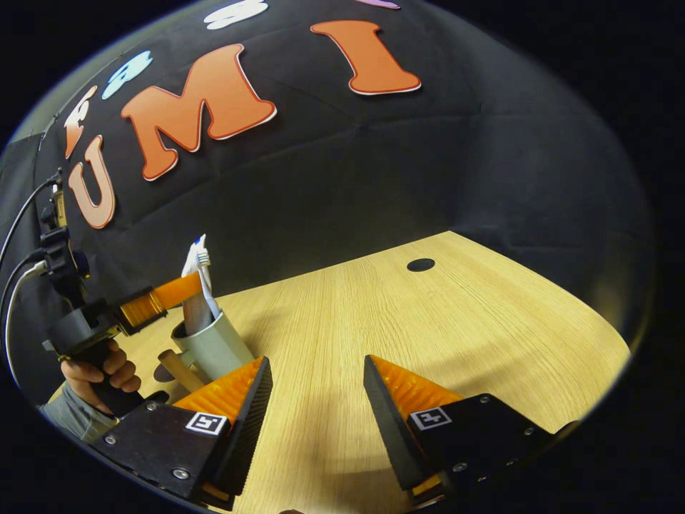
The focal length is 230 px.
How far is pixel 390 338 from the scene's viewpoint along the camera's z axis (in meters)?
0.253

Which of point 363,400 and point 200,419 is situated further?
point 363,400

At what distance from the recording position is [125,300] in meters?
0.128

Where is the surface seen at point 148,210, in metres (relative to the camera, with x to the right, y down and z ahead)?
(-0.501, -0.147, 0.428)

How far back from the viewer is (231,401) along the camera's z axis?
80 mm

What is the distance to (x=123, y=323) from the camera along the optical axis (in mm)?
120

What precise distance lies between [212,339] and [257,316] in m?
0.210

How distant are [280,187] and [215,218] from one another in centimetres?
18.0

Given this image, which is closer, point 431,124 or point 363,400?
point 363,400

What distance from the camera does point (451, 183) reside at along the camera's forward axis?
463 mm

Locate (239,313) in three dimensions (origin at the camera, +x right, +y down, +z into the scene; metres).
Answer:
(-0.221, 0.139, 0.447)

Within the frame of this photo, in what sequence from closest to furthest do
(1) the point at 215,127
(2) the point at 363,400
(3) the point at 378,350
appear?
(2) the point at 363,400 → (3) the point at 378,350 → (1) the point at 215,127

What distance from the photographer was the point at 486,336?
0.196 metres

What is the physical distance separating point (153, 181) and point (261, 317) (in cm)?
46.3

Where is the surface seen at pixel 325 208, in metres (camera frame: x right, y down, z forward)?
(-0.036, -0.120, 0.483)

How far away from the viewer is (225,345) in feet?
0.707

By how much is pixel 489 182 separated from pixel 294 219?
0.481 m

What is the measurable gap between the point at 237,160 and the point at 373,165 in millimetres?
282

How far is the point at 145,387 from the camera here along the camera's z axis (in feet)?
0.688

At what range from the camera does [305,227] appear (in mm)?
505

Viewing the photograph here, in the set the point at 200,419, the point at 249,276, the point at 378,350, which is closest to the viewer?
the point at 200,419

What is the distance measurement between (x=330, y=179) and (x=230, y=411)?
0.459 m

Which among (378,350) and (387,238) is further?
(387,238)
